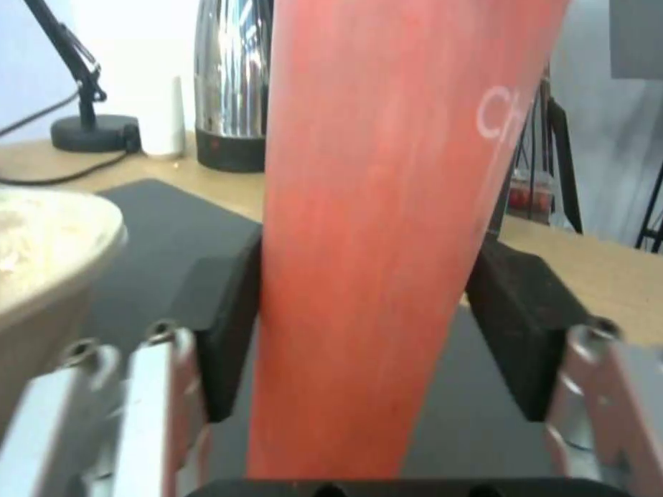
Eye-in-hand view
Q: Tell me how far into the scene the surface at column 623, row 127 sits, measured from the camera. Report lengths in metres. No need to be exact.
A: 2.08 metres.
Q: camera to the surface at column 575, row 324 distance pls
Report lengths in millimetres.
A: 87 millimetres.
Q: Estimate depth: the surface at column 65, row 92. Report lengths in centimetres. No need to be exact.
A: 89 centimetres.
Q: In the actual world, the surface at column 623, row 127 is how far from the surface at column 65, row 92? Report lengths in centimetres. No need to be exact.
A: 274 centimetres.
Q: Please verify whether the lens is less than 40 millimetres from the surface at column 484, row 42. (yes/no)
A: No.
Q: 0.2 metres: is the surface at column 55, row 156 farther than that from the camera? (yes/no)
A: Yes.
